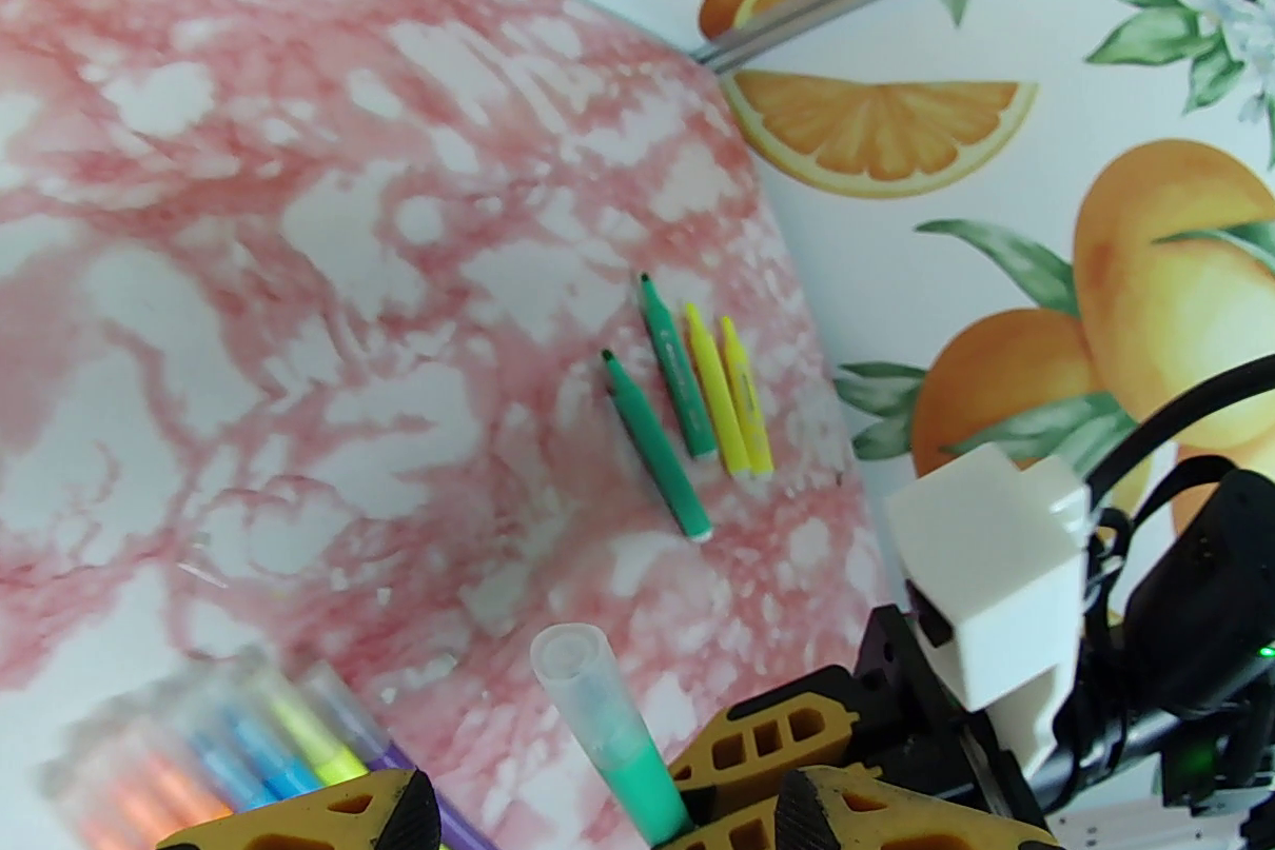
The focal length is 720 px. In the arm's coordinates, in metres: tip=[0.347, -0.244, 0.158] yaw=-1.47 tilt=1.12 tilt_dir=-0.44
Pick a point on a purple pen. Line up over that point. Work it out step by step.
Purple pen: at (333, 702)
Where the gripper would land: (212, 733)
Gap right in the image ≈ 0.040 m
Gap up in the image ≈ 0.015 m
Image right, in the arm's axes = (cos(yaw), sin(yaw)) = (cos(-1.47), sin(-1.47)) = (0.101, -0.995)
Image up, in the arm's axes = (-sin(yaw), cos(yaw)) = (0.995, 0.101)
Move = gap right × image right + gap up × image up = 0.040 × (0.101, -0.995) + 0.015 × (0.995, 0.101) = (0.019, -0.038) m
Goal = tip + move = (0.347, -0.244) + (0.019, -0.038) = (0.366, -0.282) m
Length of the move = √(0.019² + (-0.038)²) = 0.042 m
Lined up before moving (within 0.02 m)? 0.042 ≥ 0.02, so no
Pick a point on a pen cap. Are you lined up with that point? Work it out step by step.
Pen cap: at (576, 671)
Where the gripper would land: (212, 733)
Gap right in the image ≈ 0.024 m
Gap up in the image ≈ 0.019 m
Image right, in the arm's axes = (cos(yaw), sin(yaw)) = (cos(-1.47), sin(-1.47)) = (0.101, -0.995)
Image up, in the arm's axes = (-sin(yaw), cos(yaw)) = (0.995, 0.101)
Move = gap right × image right + gap up × image up = 0.024 × (0.101, -0.995) + 0.019 × (0.995, 0.101) = (0.021, -0.022) m
Goal = tip + move = (0.347, -0.244) + (0.021, -0.022) = (0.368, -0.266) m
Length of the move = √(0.021² + (-0.022)²) = 0.030 m
Lined up (within 0.02 m)? 0.030 ≥ 0.02, so no
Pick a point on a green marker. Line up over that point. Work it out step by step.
Green marker: at (661, 461)
Where the gripper would land: (212, 733)
Gap right in the image ≈ 0.225 m
Gap up in the image ≈ 0.156 m
Image right, in the arm's axes = (cos(yaw), sin(yaw)) = (cos(-1.47), sin(-1.47)) = (0.101, -0.995)
Image up, in the arm's axes = (-sin(yaw), cos(yaw)) = (0.995, 0.101)
Move = gap right × image right + gap up × image up = 0.225 × (0.101, -0.995) + 0.156 × (0.995, 0.101) = (0.178, -0.208) m
Goal = tip + move = (0.347, -0.244) + (0.178, -0.208) = (0.525, -0.452) m
Length of the move = √(0.178² + (-0.208)²) = 0.274 m
Lined up before moving (within 0.02 m)? 0.274 ≥ 0.02, so no
